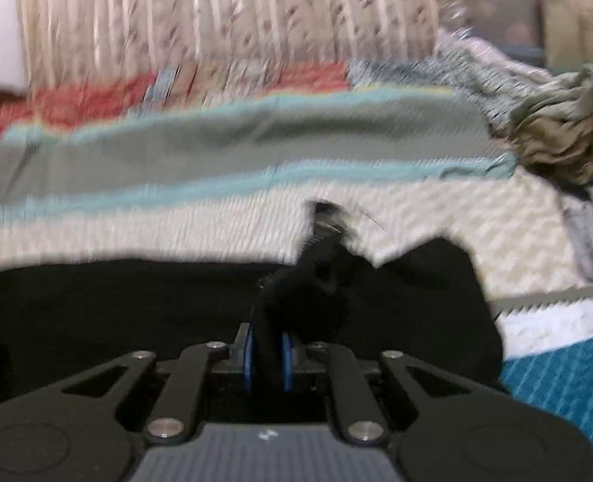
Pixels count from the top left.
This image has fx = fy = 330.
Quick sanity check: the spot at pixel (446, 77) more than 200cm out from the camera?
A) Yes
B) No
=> B) No
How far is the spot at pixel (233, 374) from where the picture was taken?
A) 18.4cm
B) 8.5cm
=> B) 8.5cm
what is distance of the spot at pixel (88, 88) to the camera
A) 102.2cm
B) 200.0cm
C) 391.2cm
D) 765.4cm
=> A) 102.2cm
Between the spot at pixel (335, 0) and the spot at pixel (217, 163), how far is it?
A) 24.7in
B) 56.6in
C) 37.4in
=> C) 37.4in
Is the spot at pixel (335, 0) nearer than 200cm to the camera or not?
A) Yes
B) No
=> A) Yes
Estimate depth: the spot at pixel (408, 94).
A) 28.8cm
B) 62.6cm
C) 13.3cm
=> B) 62.6cm
